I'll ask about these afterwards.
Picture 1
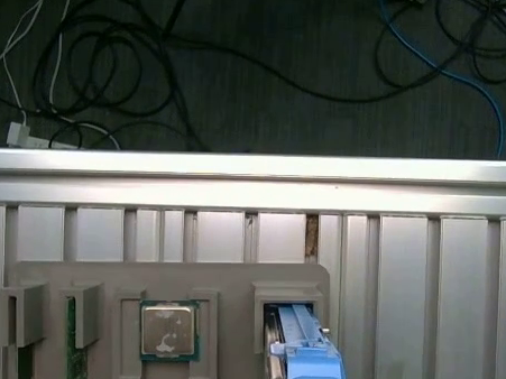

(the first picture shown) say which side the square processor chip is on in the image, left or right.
left

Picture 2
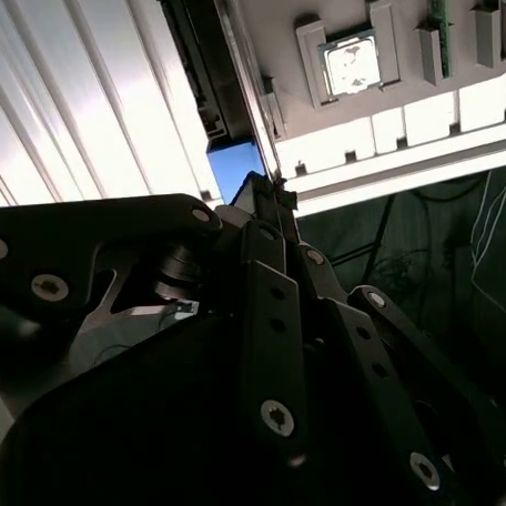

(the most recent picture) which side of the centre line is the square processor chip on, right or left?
right

